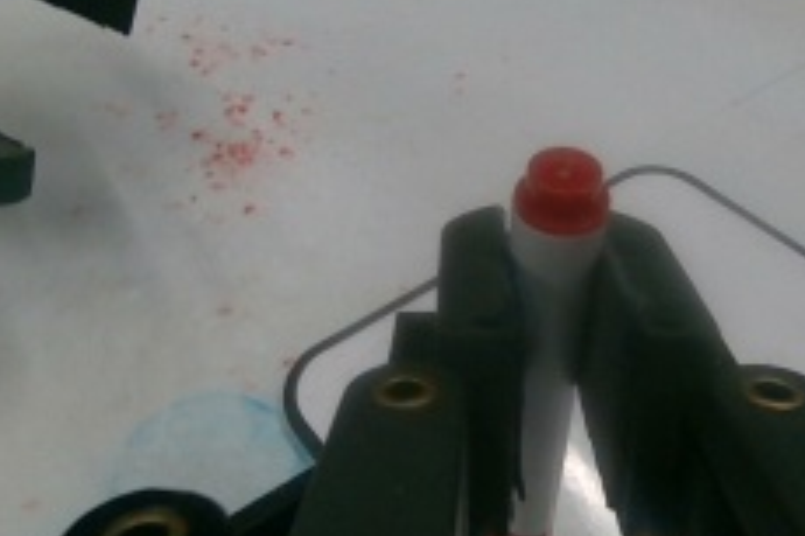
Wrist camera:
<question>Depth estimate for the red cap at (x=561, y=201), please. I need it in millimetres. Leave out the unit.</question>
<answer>88</answer>
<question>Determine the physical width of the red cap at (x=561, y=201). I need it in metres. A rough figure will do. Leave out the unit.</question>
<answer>0.01</answer>
